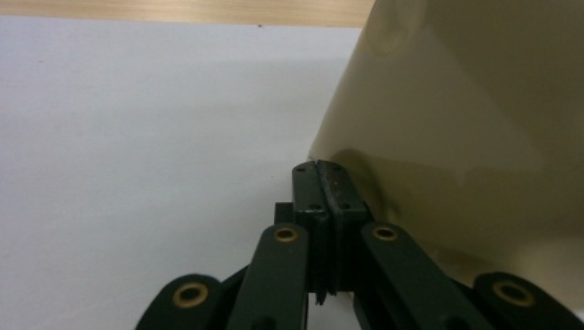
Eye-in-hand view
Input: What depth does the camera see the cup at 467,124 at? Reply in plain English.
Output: The camera sees the cup at 467,124 at a depth of 0.071 meters.
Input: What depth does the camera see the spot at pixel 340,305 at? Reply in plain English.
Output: The camera sees the spot at pixel 340,305 at a depth of 0.096 meters.
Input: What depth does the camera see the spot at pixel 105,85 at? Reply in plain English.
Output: The camera sees the spot at pixel 105,85 at a depth of 0.152 meters.
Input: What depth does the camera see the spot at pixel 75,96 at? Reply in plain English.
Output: The camera sees the spot at pixel 75,96 at a depth of 0.144 meters.
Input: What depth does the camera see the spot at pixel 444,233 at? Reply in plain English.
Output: The camera sees the spot at pixel 444,233 at a depth of 0.084 meters.
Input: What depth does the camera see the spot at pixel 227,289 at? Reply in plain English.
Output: The camera sees the spot at pixel 227,289 at a depth of 0.061 meters.
